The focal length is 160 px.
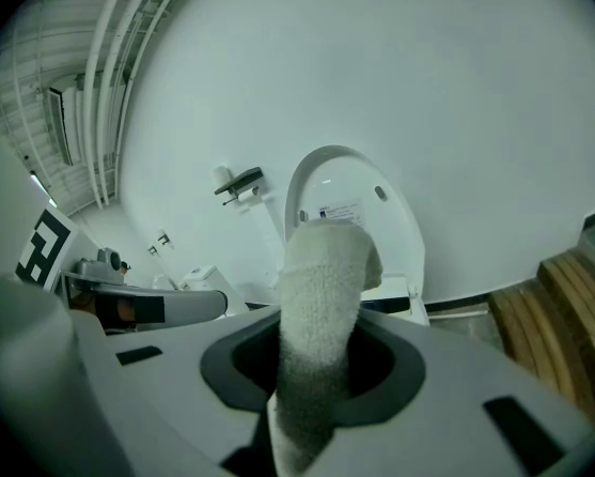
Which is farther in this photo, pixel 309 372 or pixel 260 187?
pixel 260 187

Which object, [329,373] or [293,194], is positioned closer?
[329,373]

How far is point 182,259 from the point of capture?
1810 mm

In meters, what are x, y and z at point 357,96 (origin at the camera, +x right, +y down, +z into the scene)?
(0.194, -0.482, 0.409)

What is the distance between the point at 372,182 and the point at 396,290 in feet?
1.16

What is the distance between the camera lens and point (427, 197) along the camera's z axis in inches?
18.72

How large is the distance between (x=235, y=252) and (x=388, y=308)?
1050 mm

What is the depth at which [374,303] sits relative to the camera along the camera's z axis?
46.6 cm

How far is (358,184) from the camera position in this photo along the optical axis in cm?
43.8

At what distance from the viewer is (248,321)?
0.265 feet

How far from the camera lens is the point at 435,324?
64.9 centimetres

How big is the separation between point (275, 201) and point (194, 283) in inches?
30.46

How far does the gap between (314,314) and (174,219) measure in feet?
5.99

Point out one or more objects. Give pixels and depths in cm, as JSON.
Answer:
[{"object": "white terry cloth", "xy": [324, 267], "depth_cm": 7.5}]

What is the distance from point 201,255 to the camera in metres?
1.47

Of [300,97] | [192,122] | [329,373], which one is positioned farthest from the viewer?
[192,122]

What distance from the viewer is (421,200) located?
0.49 m

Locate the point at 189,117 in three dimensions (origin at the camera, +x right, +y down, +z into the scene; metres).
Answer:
(-0.673, -0.713, 0.736)
